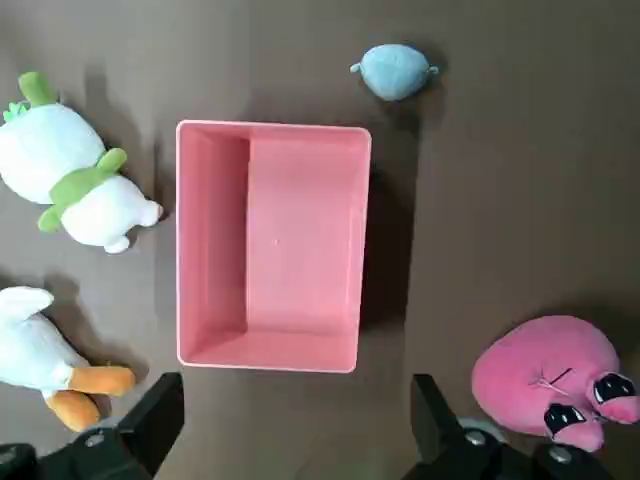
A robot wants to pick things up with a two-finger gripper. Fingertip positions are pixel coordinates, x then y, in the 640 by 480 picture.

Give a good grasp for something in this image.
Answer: [[380, 104], [405, 43]]

